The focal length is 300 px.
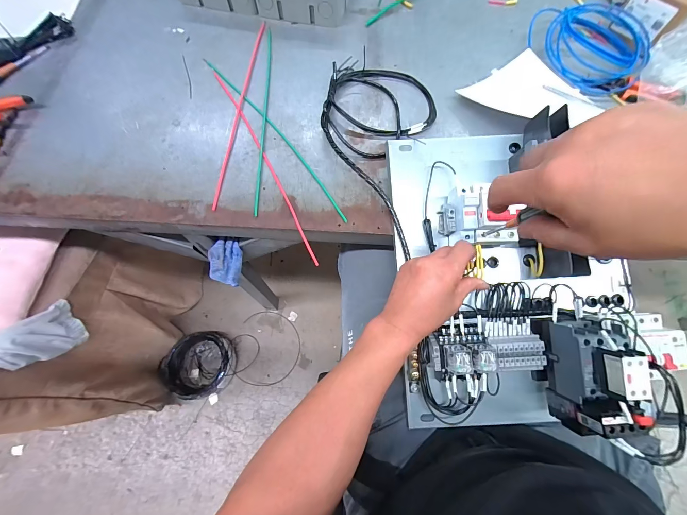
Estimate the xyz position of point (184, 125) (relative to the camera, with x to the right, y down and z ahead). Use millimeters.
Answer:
(-274, -227, 515)

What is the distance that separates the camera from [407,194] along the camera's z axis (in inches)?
17.96

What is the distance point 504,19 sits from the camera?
0.634 meters

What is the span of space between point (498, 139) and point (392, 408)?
1.356 ft

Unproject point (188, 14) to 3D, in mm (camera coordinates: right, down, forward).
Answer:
(-328, -515, 632)

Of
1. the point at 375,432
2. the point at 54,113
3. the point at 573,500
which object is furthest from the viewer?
the point at 54,113

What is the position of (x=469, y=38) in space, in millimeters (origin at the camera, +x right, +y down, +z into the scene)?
(261, -452, 615)

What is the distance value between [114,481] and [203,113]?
0.994m

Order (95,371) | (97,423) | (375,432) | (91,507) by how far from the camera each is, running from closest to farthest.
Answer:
(375,432), (95,371), (91,507), (97,423)

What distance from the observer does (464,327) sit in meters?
0.387

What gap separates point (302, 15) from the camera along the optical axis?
610mm

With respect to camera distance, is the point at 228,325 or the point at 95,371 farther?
the point at 228,325

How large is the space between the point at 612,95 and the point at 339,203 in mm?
554

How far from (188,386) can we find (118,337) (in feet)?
0.880

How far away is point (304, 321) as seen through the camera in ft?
3.321

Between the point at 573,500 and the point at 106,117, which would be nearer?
the point at 573,500

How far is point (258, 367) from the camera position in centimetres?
94.1

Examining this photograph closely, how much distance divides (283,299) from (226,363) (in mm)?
266

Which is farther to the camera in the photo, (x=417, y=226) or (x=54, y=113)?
(x=54, y=113)

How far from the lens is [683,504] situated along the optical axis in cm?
81.7

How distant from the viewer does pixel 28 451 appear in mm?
830

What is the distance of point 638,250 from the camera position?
16.5cm

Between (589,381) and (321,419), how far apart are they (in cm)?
28.5
